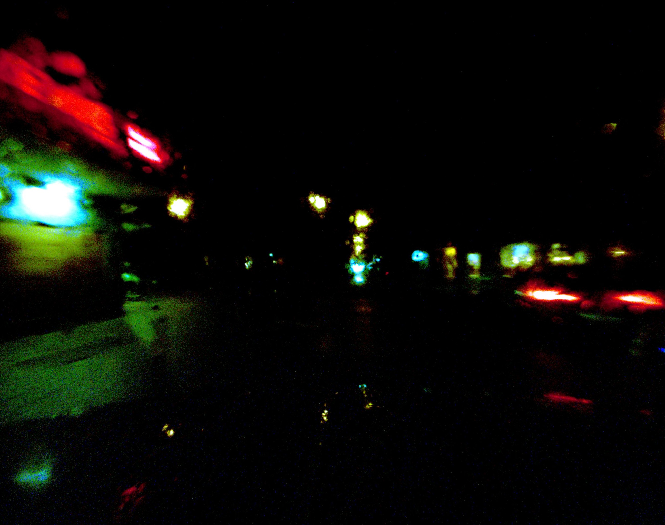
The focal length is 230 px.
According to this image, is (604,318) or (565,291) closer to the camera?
(604,318)

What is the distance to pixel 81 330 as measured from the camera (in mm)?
5832

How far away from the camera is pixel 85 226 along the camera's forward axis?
5967mm

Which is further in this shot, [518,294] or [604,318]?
[518,294]

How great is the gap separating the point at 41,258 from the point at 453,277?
81.9ft

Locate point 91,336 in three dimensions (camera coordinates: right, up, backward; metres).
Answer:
(-5.80, -1.71, -5.59)

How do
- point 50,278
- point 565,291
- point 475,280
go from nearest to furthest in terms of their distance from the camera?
point 565,291 < point 50,278 < point 475,280

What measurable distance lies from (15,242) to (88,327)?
240 centimetres

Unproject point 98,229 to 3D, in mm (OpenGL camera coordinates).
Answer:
(-6328, 950, -6273)

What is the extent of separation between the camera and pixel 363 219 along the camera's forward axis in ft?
124

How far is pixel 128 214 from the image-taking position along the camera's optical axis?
835 centimetres

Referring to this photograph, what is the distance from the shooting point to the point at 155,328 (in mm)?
6200

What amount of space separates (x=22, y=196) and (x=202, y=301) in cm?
711

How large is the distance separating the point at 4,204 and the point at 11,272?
136 cm

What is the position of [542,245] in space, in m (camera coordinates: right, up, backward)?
(16.11, 1.52, -18.05)

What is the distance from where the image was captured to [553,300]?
4554 mm

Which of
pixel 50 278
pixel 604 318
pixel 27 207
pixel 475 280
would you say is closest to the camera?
pixel 604 318

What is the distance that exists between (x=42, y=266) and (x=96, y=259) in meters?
1.09

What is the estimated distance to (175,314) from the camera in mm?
7892

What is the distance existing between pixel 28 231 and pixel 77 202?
3.98 feet

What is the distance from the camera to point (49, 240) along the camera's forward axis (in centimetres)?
528

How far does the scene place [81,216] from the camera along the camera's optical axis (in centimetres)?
590

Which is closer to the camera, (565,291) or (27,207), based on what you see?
(565,291)
